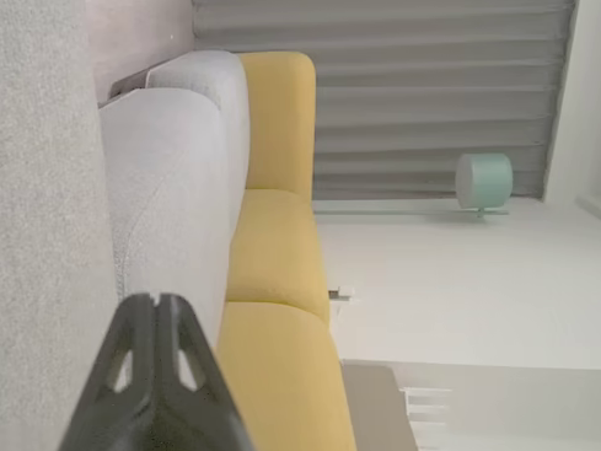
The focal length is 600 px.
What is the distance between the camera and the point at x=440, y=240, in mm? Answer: Depth: 3243 millimetres.
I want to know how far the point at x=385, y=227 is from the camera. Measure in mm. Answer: Its depth is about 3410 millimetres.
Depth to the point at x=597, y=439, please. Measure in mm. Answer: Approximately 2218 millimetres.
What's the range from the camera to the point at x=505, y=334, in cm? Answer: Around 233.5 centimetres.
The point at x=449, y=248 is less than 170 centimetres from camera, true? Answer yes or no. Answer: No
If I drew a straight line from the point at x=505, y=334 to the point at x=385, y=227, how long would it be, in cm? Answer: It comes to 117.3 centimetres.
